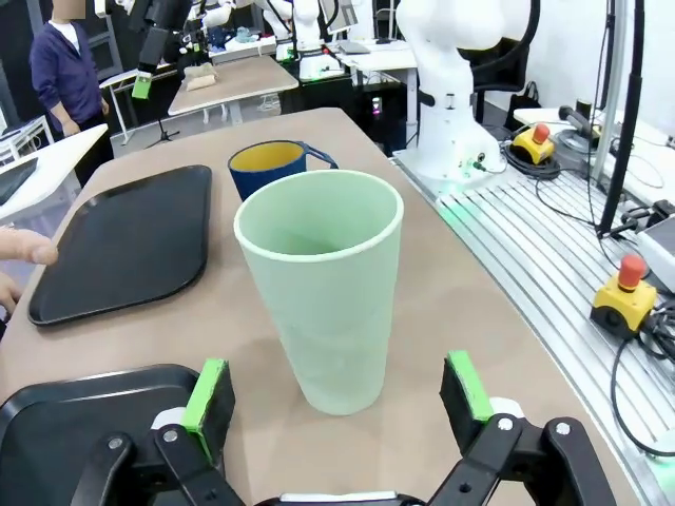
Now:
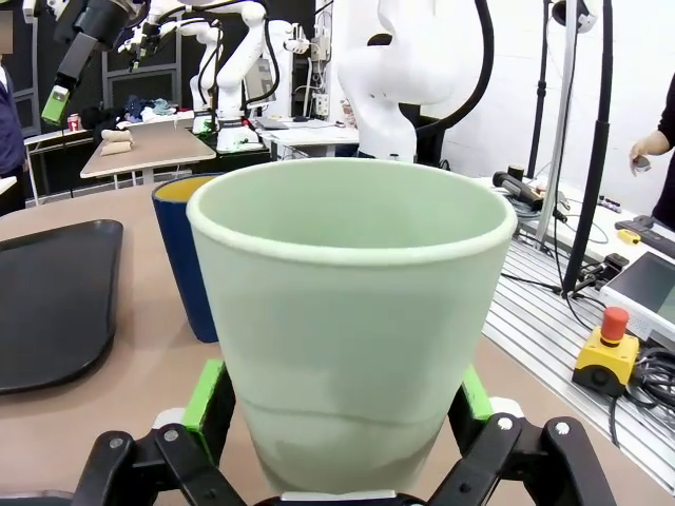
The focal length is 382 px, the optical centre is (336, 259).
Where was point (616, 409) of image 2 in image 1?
[624, 351]
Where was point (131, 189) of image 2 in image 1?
[217, 131]
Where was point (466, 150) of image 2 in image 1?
[552, 73]
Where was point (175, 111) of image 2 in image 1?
[258, 37]
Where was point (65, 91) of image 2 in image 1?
[149, 74]
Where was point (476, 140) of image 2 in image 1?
[560, 65]
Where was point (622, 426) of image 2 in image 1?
[626, 369]
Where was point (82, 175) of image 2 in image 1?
[170, 112]
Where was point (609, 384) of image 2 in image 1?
[620, 327]
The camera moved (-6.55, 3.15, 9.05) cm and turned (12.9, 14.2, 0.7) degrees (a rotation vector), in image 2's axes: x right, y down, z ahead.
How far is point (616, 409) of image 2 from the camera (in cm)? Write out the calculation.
Match in image 1: (624, 351)
Lens distortion: too large to triangulate
Depth by eye ≈ 37.3 cm
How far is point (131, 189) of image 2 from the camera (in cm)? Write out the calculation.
Match in image 1: (217, 131)
Lens distortion: too large to triangulate
Depth by eye ≈ 66.7 cm
